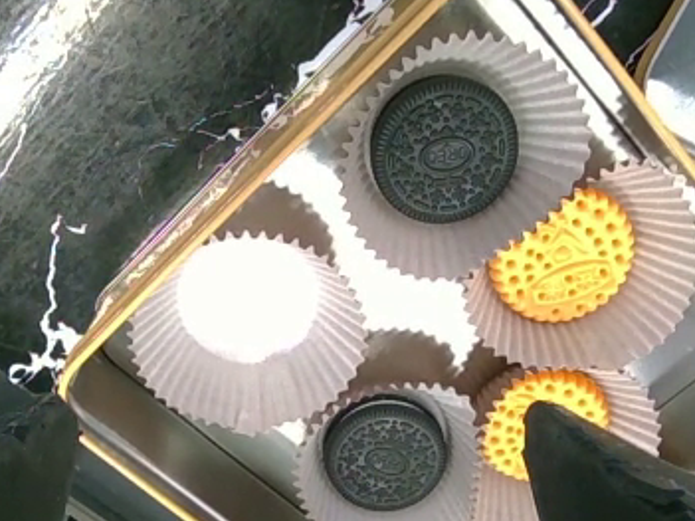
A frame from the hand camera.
Q1. If you measured from the camera, would pixel column 270, row 480 or pixel column 434, row 248 be closer?
A: pixel column 270, row 480 B: pixel column 434, row 248
A1. B: pixel column 434, row 248

Q2. Any idea how far pixel column 60, row 203 is from pixel column 525, row 26?
A: 16 cm B: 32 cm
A2. A: 16 cm

Q3. Pixel column 418, row 145 is how far from the camera?
A: 14 cm B: 24 cm C: 8 cm
A3. B: 24 cm

Q4. Given 50 cm, is pixel column 337, row 381 nearer the camera than that?
A: Yes B: No
A4. A: Yes

Q5. does pixel column 525, row 26 sit further than 20 cm away from the lens
A: Yes B: No
A5. A: Yes

Q6. Report the point-to-point distance between pixel column 270, row 480 and pixel column 434, row 248.
A: 11 cm B: 21 cm
A6. A: 11 cm

